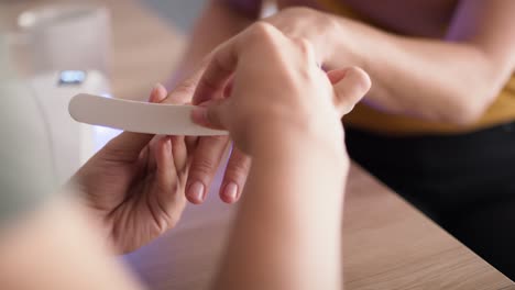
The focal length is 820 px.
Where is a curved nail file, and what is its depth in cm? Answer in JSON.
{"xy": [138, 116], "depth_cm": 66.2}
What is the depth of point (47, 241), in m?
0.498
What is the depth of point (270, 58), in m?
0.614
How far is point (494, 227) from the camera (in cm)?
88.5
